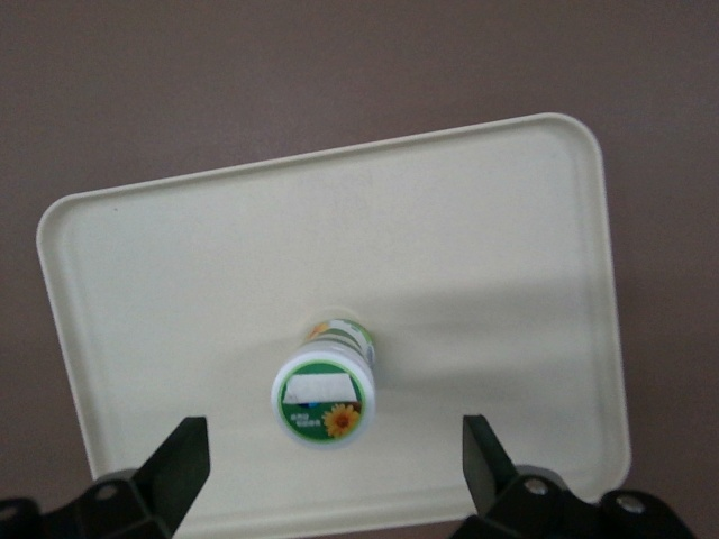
### Can you see the green gum? Write 1 for yes and 0 for no.
1

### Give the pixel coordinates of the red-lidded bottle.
No red-lidded bottle visible

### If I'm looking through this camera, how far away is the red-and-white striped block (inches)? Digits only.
Red-and-white striped block not found

